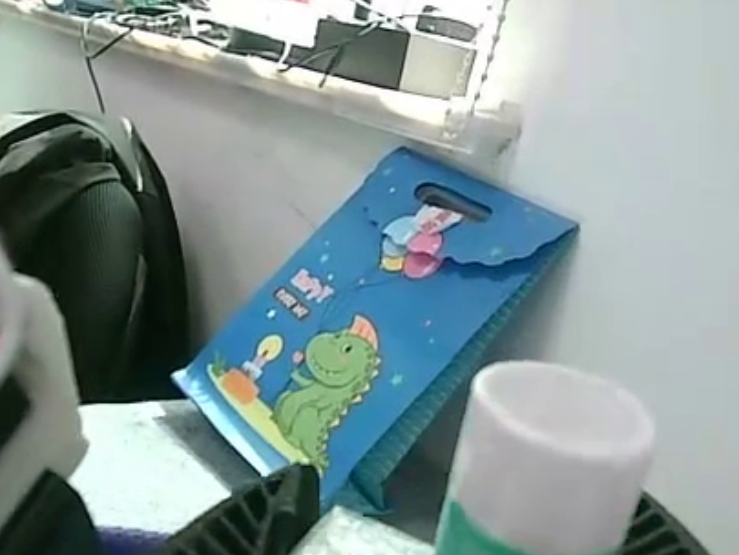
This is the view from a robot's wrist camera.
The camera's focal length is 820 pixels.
Depth to the blue paper bag seen at [378, 329], please. I need it in centimeters.
Answer:
57
Determine the distance from the point at [577, 57] to the point at [588, 333]. I need it in centimeters.
Answer:
19
Find which of the point at [535, 543] and the point at [690, 252] lies farther from the camera.
Answer:
point at [690, 252]
